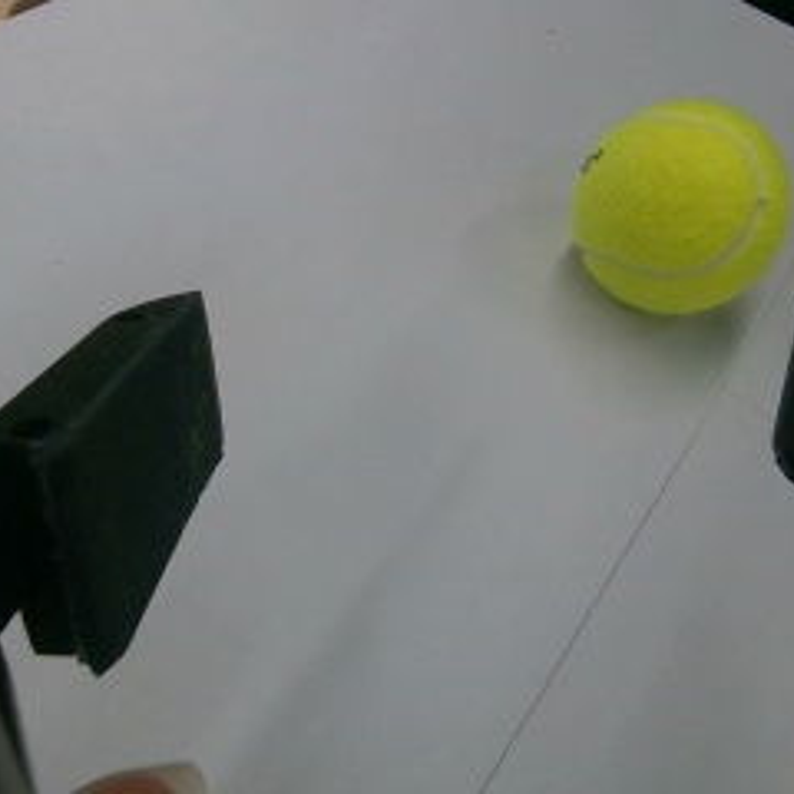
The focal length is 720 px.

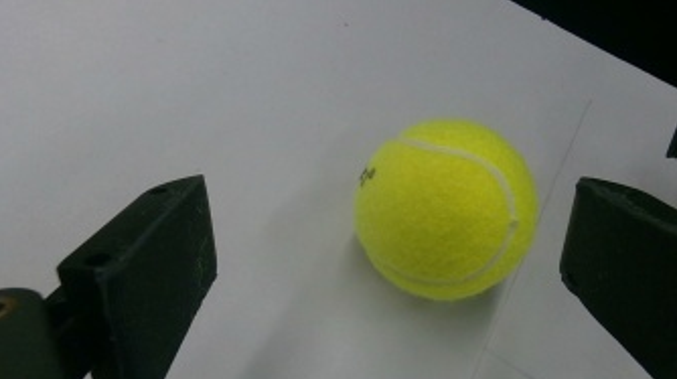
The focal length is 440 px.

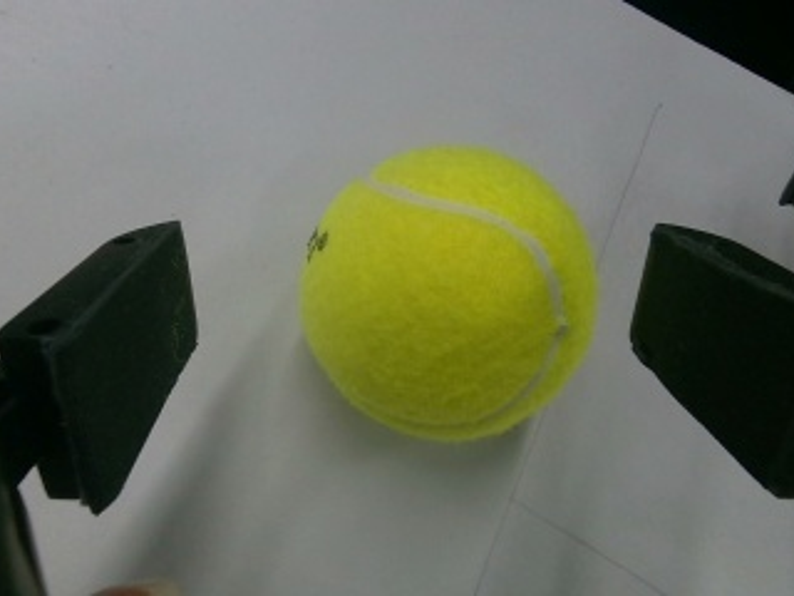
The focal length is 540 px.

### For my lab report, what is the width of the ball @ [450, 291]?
6.0 cm

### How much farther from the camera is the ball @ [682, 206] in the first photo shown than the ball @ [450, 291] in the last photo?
10.7 cm

